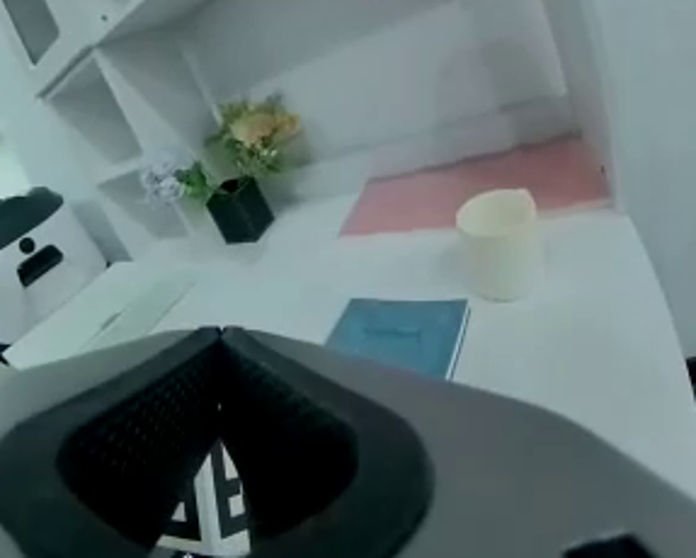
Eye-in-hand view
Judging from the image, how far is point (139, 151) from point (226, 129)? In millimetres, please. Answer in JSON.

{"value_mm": 328}

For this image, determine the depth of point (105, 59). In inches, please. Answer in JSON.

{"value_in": 18.9}

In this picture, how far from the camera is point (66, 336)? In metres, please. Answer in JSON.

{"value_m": 0.537}

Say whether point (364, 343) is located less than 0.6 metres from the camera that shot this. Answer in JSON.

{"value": true}

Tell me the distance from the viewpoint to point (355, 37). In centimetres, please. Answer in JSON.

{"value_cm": 57.3}

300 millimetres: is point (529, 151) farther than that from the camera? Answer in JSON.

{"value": true}

